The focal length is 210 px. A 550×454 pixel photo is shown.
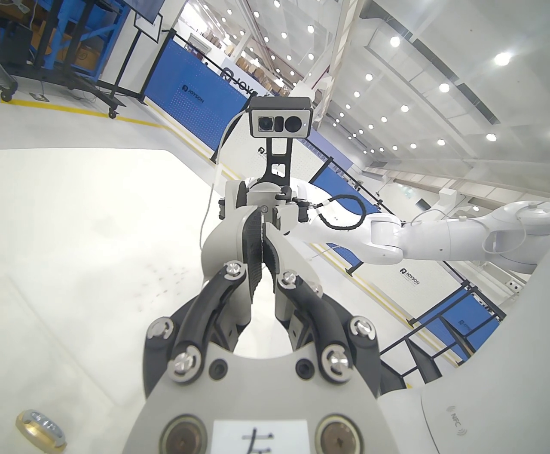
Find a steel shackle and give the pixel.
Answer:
(41, 430)

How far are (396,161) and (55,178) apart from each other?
7481 millimetres

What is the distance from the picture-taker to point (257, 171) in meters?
3.26

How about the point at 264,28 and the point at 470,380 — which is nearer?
the point at 470,380

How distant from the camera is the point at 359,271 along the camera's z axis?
139.22 inches

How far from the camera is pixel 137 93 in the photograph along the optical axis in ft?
9.86

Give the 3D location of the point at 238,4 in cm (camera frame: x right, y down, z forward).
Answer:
(-69.9, -545.3, 464.5)

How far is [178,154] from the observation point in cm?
260.0

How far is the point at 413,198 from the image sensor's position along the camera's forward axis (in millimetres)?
5689

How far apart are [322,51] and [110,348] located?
6.50 m

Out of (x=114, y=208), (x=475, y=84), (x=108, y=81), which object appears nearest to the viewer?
(x=114, y=208)

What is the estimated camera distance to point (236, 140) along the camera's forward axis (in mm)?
3151

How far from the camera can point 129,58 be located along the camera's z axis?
227.6cm

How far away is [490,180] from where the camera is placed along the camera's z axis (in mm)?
4066

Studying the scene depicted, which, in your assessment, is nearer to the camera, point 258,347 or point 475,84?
point 258,347

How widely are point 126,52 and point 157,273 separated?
3.48 metres

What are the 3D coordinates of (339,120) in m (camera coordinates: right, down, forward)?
(2.180, -3.216, 6.072)

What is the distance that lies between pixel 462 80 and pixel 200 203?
4570 mm
